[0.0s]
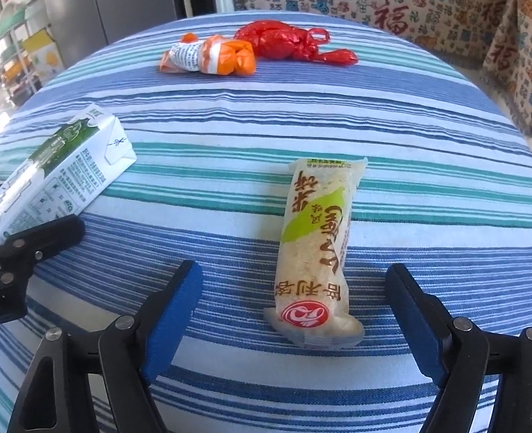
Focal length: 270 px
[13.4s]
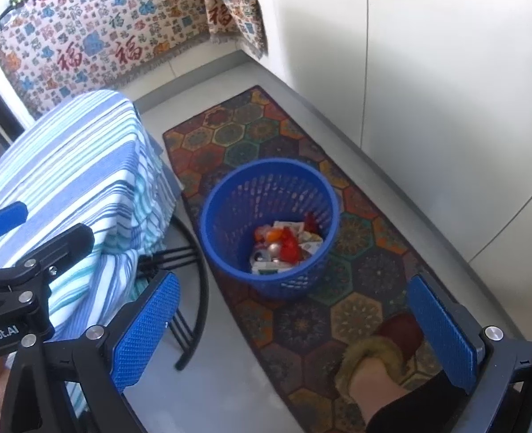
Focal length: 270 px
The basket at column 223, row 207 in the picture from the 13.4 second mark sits 546 mm from the camera.
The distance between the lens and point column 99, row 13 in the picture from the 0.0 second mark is 733 mm.
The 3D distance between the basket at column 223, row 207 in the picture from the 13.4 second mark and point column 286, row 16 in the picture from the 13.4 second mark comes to 550 mm.
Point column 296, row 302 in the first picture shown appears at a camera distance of 87 mm.
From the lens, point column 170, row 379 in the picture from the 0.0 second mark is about 94 mm away.
